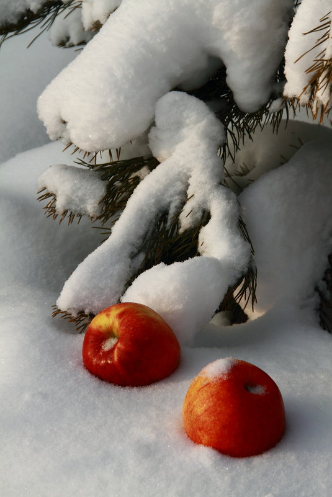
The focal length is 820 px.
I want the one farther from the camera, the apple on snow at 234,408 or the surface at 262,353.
the surface at 262,353
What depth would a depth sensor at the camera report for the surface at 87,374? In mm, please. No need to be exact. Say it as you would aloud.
six hundred sixty-six millimetres
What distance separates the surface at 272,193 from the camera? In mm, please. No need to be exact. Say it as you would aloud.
seven hundred sixty-five millimetres
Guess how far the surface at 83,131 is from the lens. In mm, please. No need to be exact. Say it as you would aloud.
seven hundred thirty-one millimetres
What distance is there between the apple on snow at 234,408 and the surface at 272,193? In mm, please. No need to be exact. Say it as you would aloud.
two hundred forty-seven millimetres
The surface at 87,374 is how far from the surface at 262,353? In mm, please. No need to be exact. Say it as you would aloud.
one hundred forty-seven millimetres
